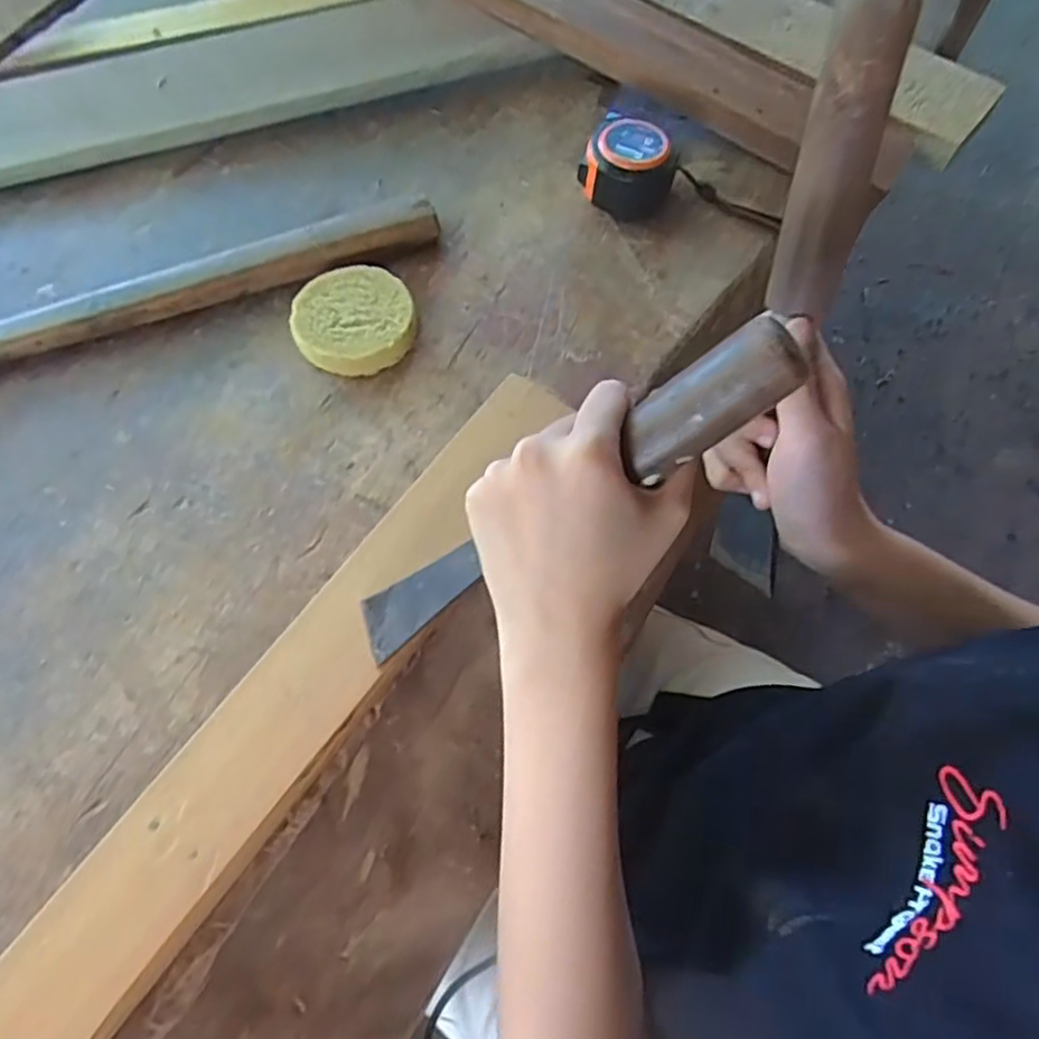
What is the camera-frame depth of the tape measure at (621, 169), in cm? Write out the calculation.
Opposite edges: (627, 116), (627, 222)
Physical span across the line of sight ≈ 7.5 cm
Apparent span = 222 − 116 = 106 px
Focal length ≈ 710 px
Distance from the camera = focal length × physical span ÷ apparent span = 710 × 7.5 ÷ 106 = 50.2 cm
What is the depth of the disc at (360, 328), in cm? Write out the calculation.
Opposite edges: (288, 322), (417, 322)
Physical span across the line of sight ≈ 8.5 cm
Apparent span = 417 − 288 = 129 px
Distance from the camera = focal length × physical span ÷ apparent span = 710 × 8.5 ÷ 129 = 46.8 cm
